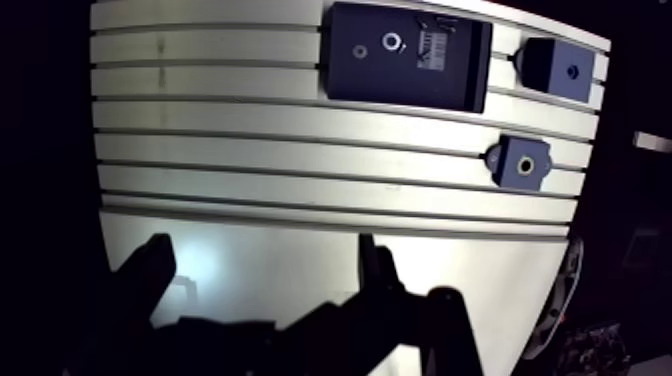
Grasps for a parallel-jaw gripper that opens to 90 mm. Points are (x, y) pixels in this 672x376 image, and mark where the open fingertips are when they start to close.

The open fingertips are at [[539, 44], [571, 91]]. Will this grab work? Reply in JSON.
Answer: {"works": false, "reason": "too_narrow"}

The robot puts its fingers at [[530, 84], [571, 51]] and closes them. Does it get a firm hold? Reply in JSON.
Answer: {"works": false, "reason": "finger_hits_object"}

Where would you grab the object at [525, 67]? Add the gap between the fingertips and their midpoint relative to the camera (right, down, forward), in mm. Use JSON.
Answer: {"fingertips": [[550, 99], [559, 37]], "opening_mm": 90, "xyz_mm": [307, -179, 440]}

